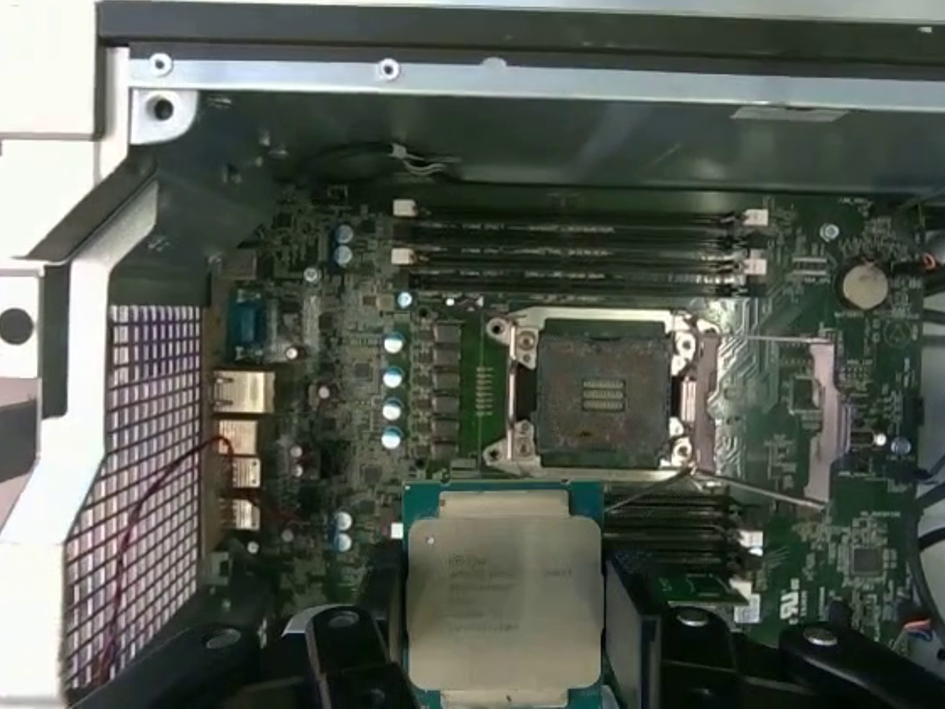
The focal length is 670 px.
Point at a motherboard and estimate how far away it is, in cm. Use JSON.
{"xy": [714, 345], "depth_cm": 29.3}
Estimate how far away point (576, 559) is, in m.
0.146
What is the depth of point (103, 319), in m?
0.160
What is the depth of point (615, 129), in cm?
19.0
